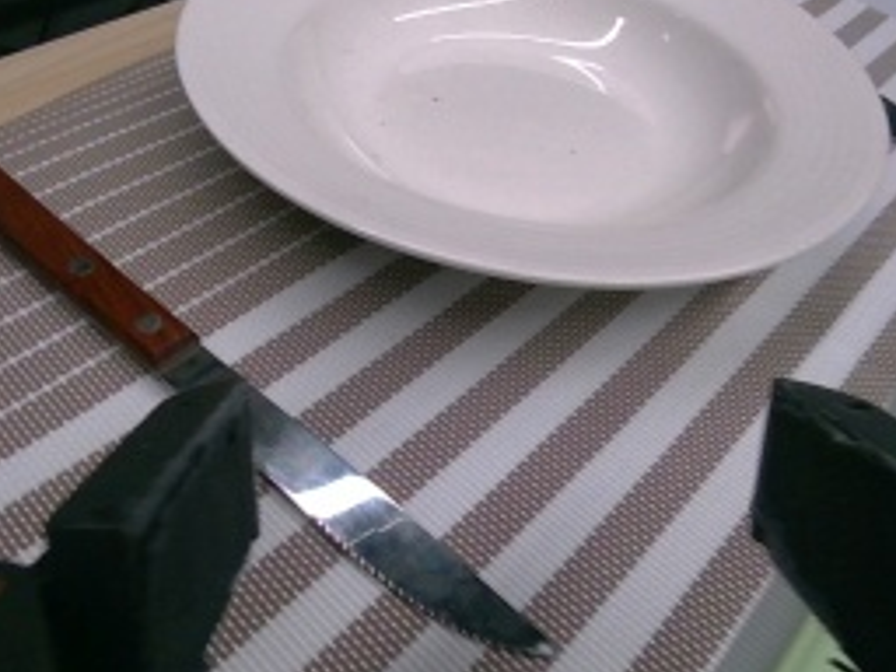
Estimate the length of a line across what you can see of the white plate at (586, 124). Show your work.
Real size ≈ 19.2 cm
Edges: (204, 122), (883, 122)
Size in the image = 883 - 204 = 679 px
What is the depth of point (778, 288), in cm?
22.4
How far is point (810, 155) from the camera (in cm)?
21.8
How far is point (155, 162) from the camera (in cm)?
23.1
